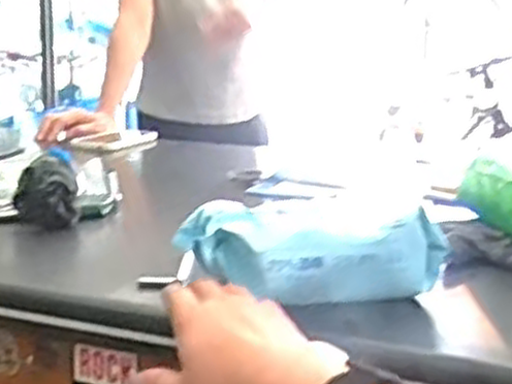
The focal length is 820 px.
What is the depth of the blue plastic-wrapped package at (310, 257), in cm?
62.6
